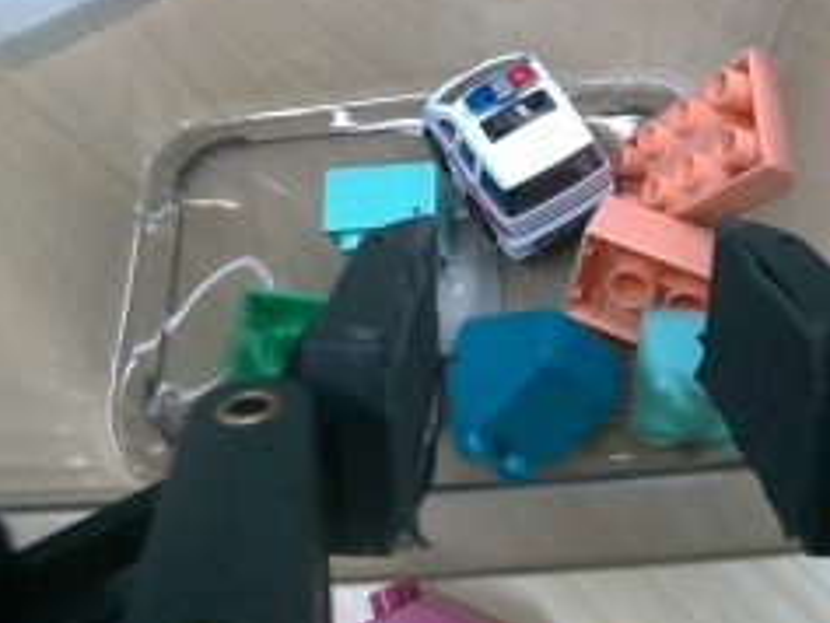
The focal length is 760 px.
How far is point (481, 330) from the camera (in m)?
0.20
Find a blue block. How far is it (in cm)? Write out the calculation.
Location: (534, 369)
Opposite edges: (534, 313), (534, 467)
Apparent span = 467 − 313 = 154 px
Actual span ≈ 3.9 cm
Depth = focal length × actual span / apparent span = 760 × 3.9 / 154 = 19.2 cm
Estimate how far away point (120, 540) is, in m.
0.07
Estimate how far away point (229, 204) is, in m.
0.25
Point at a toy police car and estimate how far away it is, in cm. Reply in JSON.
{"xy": [520, 152], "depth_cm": 20.5}
